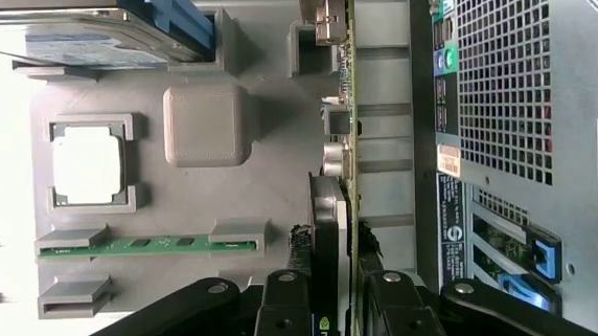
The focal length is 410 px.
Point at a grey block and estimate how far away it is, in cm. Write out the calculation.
Pixel: (210, 119)
Endpoints: (210, 84), (210, 166)
Size in the image = 166 − 84 = 82 px
Physical size ≈ 2.9 cm
Distance from the camera = focal length × physical size / size in the image = 410 × 2.9 / 82 = 14.5 cm
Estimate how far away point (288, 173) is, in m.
0.287
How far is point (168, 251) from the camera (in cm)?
25.6
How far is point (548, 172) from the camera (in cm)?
15.3
